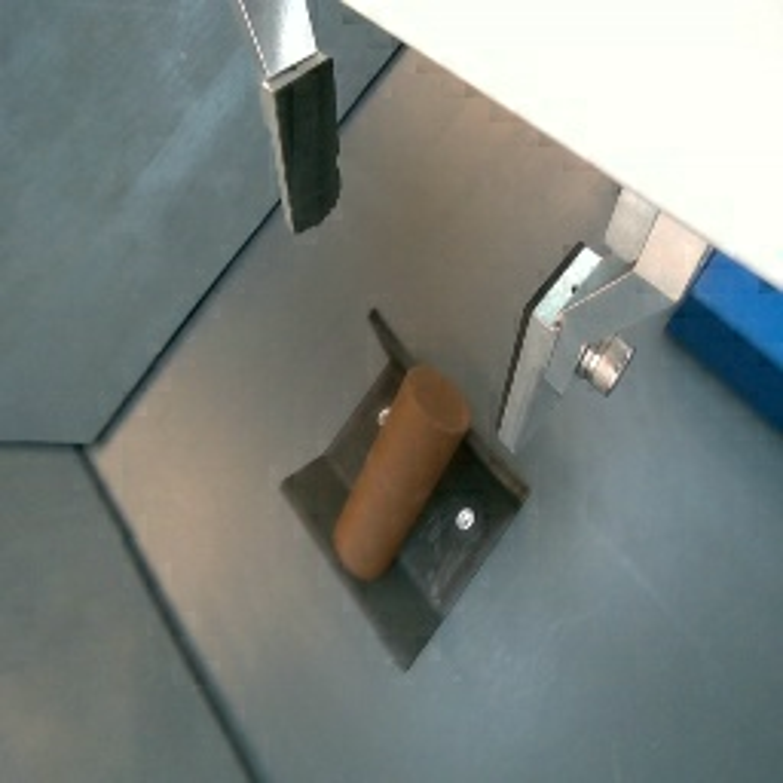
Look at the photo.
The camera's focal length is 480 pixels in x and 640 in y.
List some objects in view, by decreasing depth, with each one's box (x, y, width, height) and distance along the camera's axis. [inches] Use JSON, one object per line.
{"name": "black metal holder", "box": [281, 312, 248, 358], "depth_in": 12.5}
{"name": "blue block", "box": [667, 251, 116, 177], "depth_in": 10.5}
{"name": "brown wooden cylinder", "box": [333, 367, 138, 214], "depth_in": 9.7}

